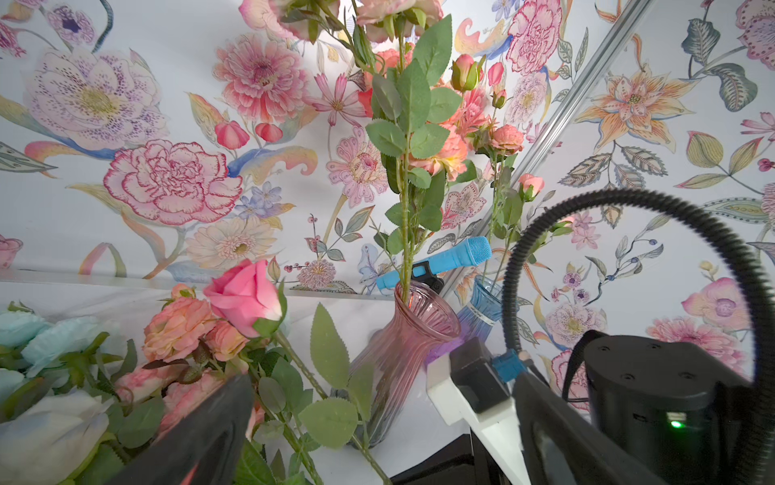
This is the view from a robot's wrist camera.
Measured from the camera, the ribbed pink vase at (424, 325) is 31 centimeters away.
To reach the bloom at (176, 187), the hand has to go left.
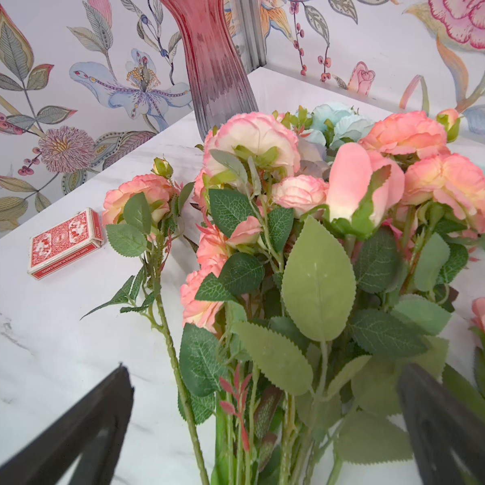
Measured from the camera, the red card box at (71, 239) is 38 centimeters away.
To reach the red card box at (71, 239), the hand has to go left.
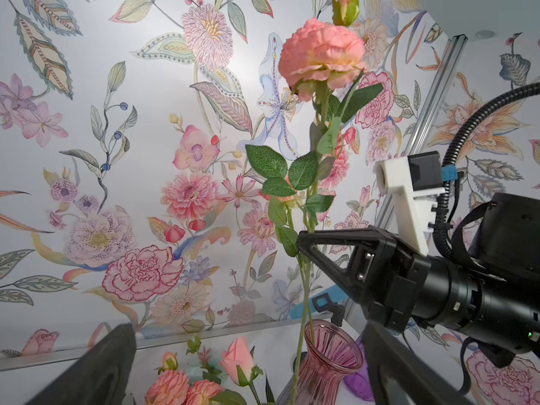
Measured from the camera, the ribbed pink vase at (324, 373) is 37 centimeters away.
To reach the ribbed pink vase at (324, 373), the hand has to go right.
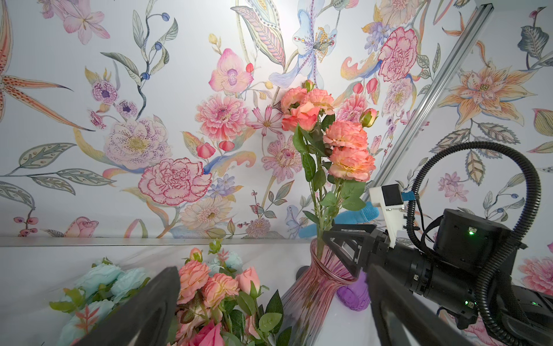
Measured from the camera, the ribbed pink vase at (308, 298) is 37 centimeters away.
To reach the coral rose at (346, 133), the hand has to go right.
